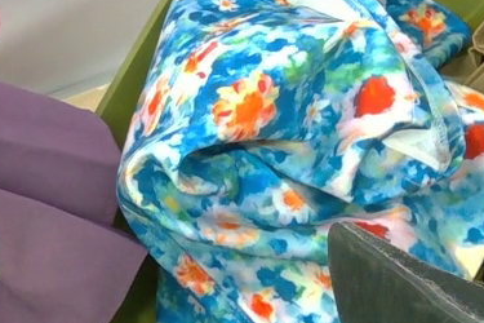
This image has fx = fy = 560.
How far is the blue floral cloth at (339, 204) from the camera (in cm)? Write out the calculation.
Physical span ≈ 20.3 cm
Endpoints: (136, 115), (477, 265)
Apparent span = √((477 − 136)² + (265 − 115)²) = 373 px
Distance = focal length × physical span ÷ apparent span = 560 × 20.3 ÷ 373 = 30.5 cm
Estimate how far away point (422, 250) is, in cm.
28.7
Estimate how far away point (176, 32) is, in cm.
35.0
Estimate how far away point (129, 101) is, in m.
0.408
